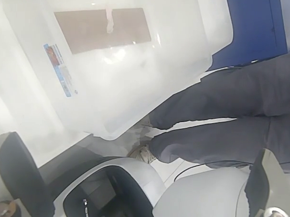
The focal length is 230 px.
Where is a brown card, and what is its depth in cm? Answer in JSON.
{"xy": [102, 30], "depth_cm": 36.9}
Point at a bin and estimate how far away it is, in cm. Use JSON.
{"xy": [41, 47], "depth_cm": 24.8}
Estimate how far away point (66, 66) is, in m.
0.219
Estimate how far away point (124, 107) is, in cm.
39.8
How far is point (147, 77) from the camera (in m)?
0.444
